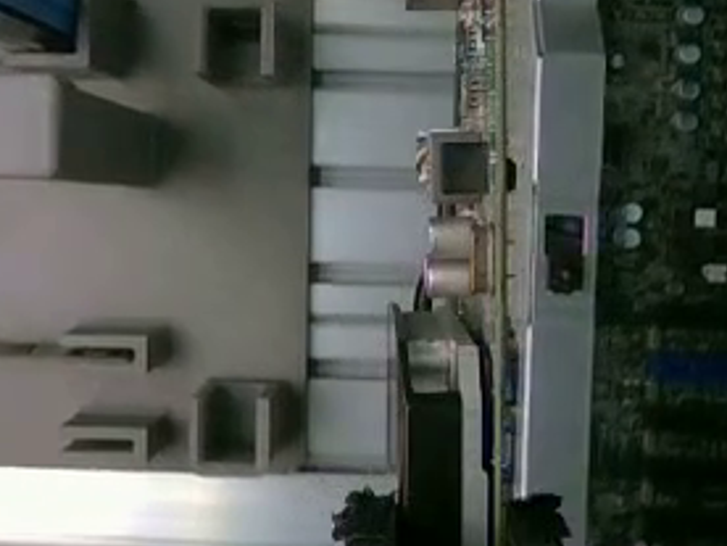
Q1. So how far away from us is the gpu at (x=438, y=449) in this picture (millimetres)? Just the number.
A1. 145

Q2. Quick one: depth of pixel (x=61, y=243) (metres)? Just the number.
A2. 0.434

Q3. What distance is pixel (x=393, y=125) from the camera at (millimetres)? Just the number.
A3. 425

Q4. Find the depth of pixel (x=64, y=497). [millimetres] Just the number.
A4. 447

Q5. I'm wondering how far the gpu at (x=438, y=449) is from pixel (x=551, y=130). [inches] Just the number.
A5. 5.2

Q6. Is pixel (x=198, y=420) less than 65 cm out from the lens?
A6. yes

